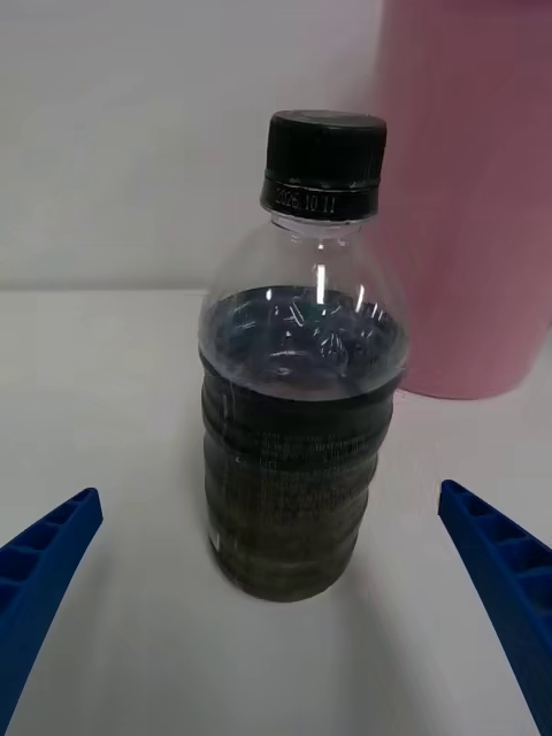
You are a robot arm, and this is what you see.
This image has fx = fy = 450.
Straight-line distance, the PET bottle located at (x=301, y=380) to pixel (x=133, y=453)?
distance from the PET bottle located at (x=301, y=380) to pixel (x=133, y=453) is roughly 6.6 inches
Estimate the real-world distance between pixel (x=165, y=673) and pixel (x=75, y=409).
Pixel (x=165, y=673) and pixel (x=75, y=409) are 6.8 inches apart.
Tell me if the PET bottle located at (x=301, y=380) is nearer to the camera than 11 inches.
Yes.
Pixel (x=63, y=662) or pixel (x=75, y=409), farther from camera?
Of pixel (x=63, y=662) and pixel (x=75, y=409), the more distant from the viewpoint is pixel (x=75, y=409).
